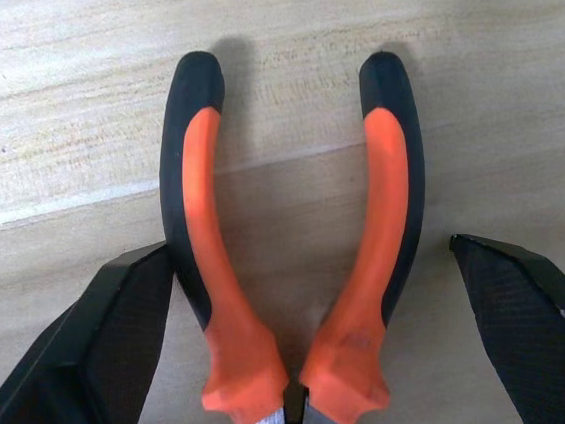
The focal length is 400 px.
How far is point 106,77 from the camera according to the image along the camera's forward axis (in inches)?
4.47

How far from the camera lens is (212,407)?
0.085 m

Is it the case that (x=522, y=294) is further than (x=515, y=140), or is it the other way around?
(x=515, y=140)

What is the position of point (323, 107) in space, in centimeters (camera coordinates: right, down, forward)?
(1.2, -2.9, 11.2)

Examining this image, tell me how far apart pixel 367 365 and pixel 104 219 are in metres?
0.079

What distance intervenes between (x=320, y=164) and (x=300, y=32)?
0.132 feet

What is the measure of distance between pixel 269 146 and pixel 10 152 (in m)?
0.073

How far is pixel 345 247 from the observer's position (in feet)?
0.348

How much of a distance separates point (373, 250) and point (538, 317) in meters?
0.034

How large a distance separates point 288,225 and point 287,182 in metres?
0.012

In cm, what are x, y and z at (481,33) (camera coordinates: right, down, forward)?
(5.8, -5.2, 11.5)

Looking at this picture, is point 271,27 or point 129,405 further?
point 271,27

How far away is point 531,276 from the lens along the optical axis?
7.2cm

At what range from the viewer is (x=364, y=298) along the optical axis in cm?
8.9

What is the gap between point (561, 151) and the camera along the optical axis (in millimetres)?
113

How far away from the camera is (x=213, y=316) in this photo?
0.088 meters

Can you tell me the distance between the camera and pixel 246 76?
11.3 centimetres

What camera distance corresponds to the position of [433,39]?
0.115 meters

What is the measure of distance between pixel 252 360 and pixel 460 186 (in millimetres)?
74

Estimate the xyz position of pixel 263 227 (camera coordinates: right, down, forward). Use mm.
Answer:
(-5, 4, 107)

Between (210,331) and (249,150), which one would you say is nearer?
(210,331)
